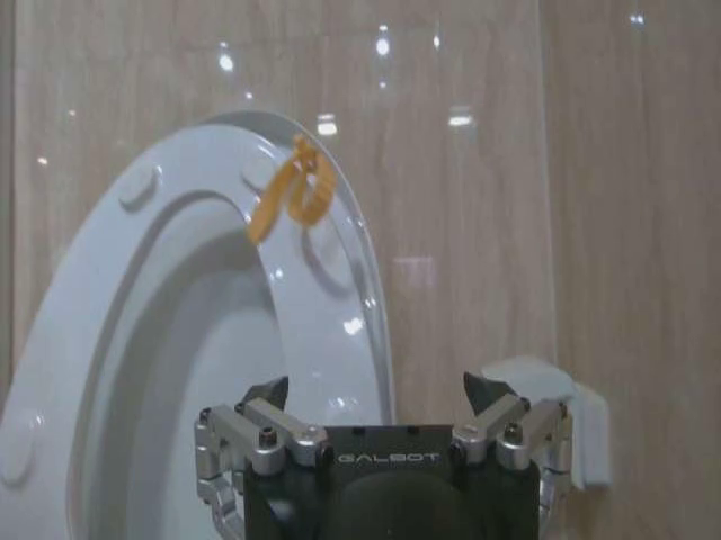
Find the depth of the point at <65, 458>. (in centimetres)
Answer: about 32.4 centimetres
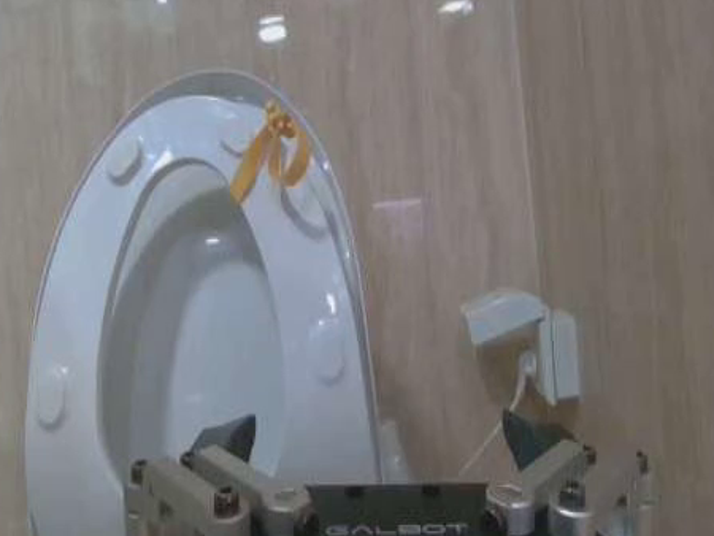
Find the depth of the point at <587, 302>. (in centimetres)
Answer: about 73.6 centimetres
